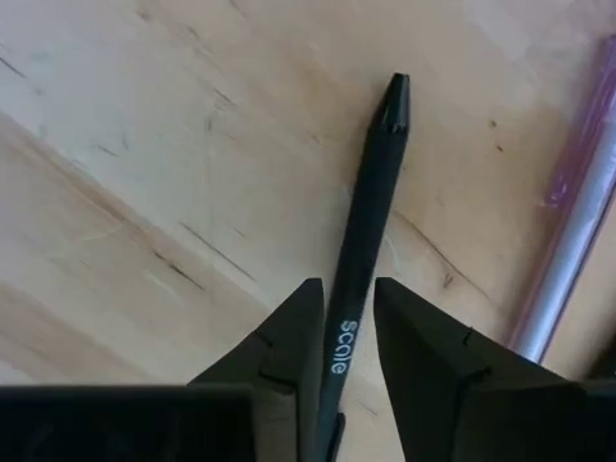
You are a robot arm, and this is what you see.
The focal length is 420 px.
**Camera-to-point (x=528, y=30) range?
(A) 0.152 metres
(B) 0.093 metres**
B

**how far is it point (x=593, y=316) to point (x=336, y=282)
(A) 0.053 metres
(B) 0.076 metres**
B

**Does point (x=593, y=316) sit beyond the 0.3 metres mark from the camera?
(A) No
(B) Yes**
A

